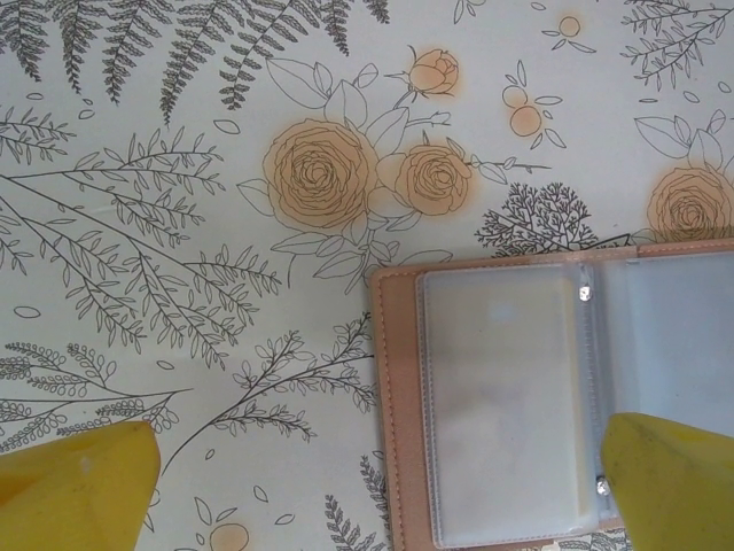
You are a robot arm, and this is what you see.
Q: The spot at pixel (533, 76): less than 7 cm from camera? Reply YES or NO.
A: NO
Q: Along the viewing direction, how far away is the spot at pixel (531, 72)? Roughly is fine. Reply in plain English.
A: Somewhere near 17 cm.
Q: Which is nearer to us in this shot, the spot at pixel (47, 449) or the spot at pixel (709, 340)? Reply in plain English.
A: The spot at pixel (47, 449).
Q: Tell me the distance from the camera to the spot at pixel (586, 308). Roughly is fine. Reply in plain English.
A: I'd estimate 17 cm.
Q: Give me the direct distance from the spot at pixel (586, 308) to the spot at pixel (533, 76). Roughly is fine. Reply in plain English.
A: Best guess: 9 cm.
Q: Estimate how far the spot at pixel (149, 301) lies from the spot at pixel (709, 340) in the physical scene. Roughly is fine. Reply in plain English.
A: Somewhere around 21 cm.
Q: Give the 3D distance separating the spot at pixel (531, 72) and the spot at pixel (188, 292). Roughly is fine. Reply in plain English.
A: Roughly 15 cm.
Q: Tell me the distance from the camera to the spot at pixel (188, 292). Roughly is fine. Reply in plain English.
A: Depth: 15 cm.
